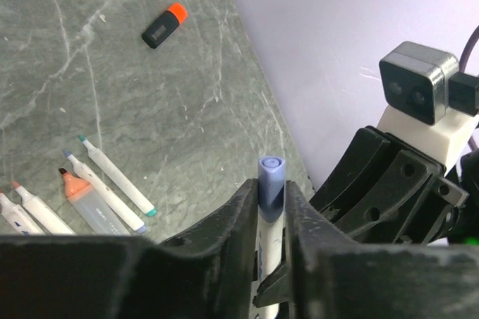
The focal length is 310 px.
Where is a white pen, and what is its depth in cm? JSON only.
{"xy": [82, 171], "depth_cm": 29.2}
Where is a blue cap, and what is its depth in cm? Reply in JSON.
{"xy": [271, 164], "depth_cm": 13.5}
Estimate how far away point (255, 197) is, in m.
0.125
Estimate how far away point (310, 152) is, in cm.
75.8
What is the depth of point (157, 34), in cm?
42.4
